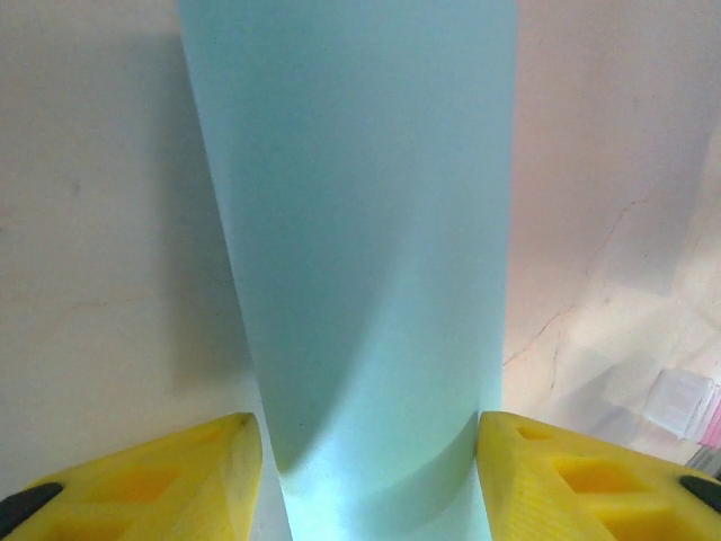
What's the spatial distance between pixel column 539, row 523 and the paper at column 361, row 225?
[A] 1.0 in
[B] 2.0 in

B

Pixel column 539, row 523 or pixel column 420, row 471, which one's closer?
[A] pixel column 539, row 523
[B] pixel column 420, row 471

A

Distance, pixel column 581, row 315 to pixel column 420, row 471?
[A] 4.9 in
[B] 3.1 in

A

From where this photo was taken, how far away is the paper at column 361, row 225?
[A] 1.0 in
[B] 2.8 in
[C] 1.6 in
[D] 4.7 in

B

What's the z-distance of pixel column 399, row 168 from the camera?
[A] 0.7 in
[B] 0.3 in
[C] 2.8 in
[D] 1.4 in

C

